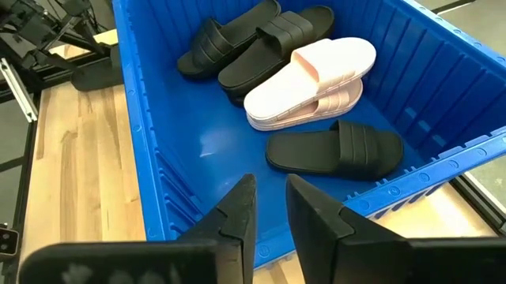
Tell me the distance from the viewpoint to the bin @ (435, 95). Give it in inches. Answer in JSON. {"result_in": 15.3}
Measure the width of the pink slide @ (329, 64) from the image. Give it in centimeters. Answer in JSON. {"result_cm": 13.8}
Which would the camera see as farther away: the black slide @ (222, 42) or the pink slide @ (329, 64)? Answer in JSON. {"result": "black slide"}
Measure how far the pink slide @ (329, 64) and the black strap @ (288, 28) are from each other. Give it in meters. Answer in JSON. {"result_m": 0.117}
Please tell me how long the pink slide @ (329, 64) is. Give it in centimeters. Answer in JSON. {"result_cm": 22.8}
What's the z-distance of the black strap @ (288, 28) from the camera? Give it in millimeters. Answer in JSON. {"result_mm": 491}
